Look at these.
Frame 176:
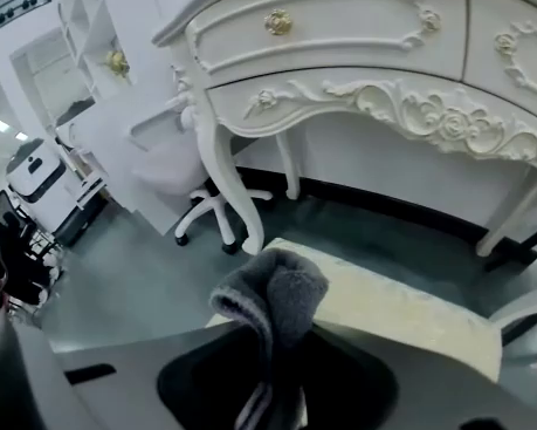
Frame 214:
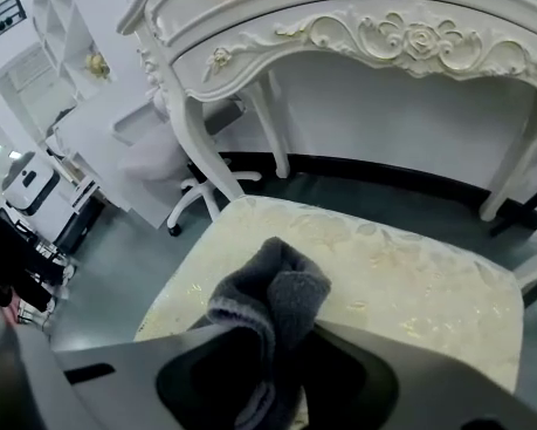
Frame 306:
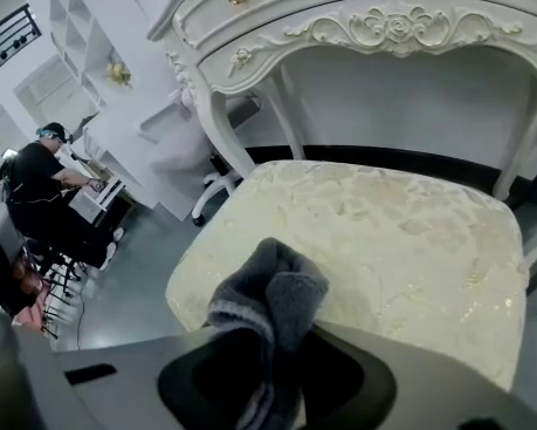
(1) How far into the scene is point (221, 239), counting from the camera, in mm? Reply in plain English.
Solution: From the viewpoint of this photo, point (221, 239) is 189mm away.
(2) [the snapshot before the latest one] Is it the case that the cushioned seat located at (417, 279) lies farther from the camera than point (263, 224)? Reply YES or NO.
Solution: NO
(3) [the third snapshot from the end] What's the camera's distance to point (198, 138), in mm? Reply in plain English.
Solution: The depth of point (198, 138) is 412mm.
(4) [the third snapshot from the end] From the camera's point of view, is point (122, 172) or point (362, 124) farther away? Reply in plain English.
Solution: Between point (362, 124) and point (122, 172), the object deeper in the scene is point (122, 172).
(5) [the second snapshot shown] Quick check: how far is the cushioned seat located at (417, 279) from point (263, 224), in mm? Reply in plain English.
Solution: The 3D distance between the cushioned seat located at (417, 279) and point (263, 224) comes to 140mm.
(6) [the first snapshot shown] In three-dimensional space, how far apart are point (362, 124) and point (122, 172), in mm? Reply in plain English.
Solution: The distance of point (362, 124) from point (122, 172) is about 1052mm.
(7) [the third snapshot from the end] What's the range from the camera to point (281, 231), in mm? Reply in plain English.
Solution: Point (281, 231) sits 829mm from the camera.
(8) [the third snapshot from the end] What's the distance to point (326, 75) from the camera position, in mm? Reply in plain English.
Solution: Point (326, 75) has a depth from the camera of 189mm.
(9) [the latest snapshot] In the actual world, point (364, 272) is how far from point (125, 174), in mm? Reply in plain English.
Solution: Measured point to point, point (364, 272) and point (125, 174) are 1518mm apart.
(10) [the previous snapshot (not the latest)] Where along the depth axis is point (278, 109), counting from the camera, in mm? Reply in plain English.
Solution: The image puts point (278, 109) at a depth of 691mm.
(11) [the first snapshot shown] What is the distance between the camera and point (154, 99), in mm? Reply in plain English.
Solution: Point (154, 99) appears at a camera distance of 727mm.
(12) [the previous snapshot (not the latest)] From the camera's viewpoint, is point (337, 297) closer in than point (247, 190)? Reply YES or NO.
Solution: YES
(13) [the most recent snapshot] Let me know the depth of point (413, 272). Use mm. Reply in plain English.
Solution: The distance from the camera to point (413, 272) is 97mm.
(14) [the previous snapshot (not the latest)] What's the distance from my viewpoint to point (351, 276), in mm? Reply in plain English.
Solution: The range from the camera to point (351, 276) is 117mm.
